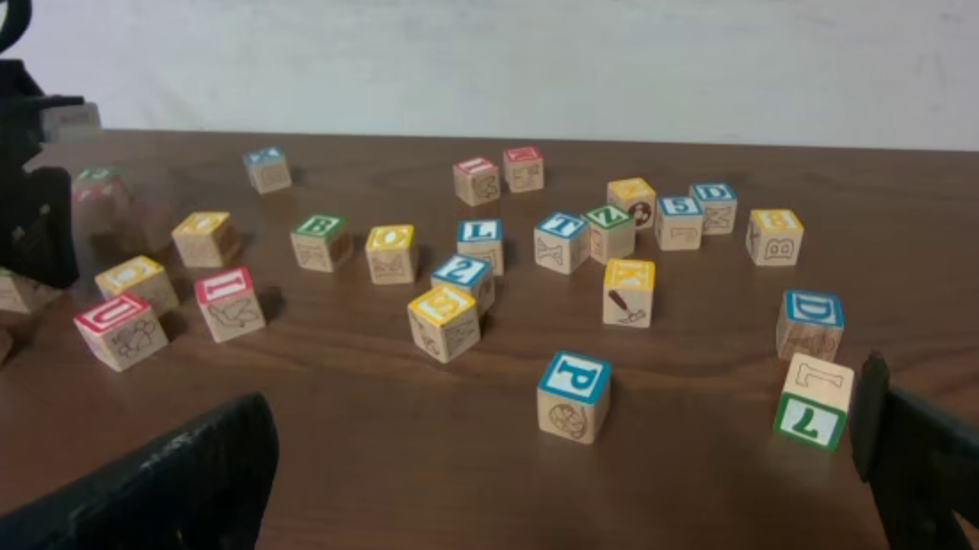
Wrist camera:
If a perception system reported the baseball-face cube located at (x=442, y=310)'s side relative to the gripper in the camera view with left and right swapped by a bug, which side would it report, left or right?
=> right
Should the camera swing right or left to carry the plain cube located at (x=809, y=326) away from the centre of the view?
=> left
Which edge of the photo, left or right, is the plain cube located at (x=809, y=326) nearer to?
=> right
